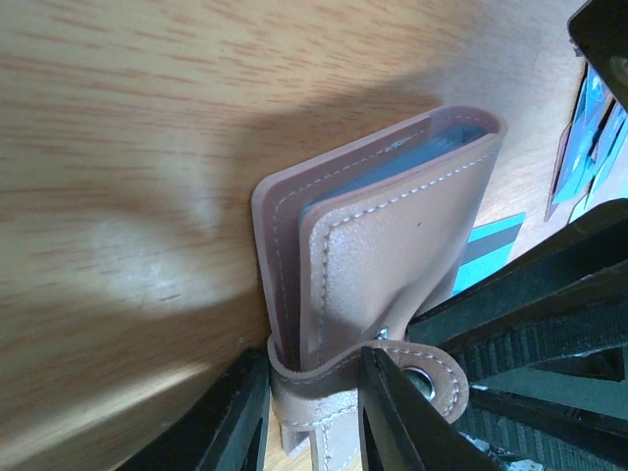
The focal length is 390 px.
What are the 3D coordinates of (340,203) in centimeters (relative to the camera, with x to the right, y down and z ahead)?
(0.5, -0.5, 7.1)

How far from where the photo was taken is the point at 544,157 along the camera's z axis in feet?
0.67

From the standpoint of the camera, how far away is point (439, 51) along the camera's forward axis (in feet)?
0.32

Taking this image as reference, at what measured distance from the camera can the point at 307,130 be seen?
78 millimetres

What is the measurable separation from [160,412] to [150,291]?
0.103 ft

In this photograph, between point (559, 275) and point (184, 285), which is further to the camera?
point (559, 275)

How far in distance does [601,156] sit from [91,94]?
371 millimetres

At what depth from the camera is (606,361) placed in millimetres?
117

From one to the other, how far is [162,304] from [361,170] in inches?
2.02

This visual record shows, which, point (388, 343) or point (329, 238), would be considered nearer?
point (329, 238)

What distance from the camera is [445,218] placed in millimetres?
98

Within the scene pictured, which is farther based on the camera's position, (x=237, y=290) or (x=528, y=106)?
(x=528, y=106)

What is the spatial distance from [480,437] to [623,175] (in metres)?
0.53

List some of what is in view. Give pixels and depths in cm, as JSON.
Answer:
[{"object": "snap strap", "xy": [432, 378], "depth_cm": 9.1}, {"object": "card holder", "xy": [392, 255], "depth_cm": 8.9}]

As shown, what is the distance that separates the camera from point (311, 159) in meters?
0.08

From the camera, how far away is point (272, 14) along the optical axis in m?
0.06

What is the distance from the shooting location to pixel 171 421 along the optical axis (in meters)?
0.09

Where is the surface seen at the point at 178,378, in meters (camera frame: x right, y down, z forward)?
(-0.028, 0.031, 0.081)
